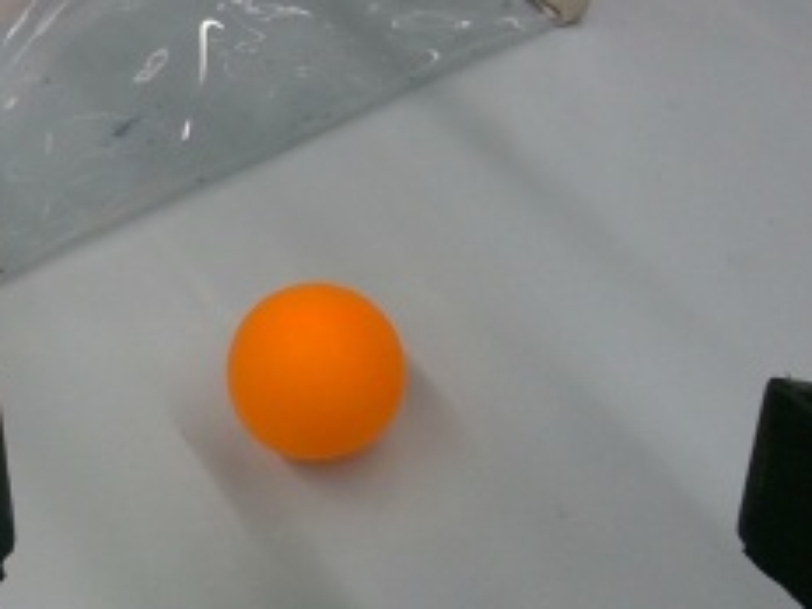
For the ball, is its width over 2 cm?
yes
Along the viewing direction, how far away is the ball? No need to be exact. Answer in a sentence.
The ball sits about 16 cm away.
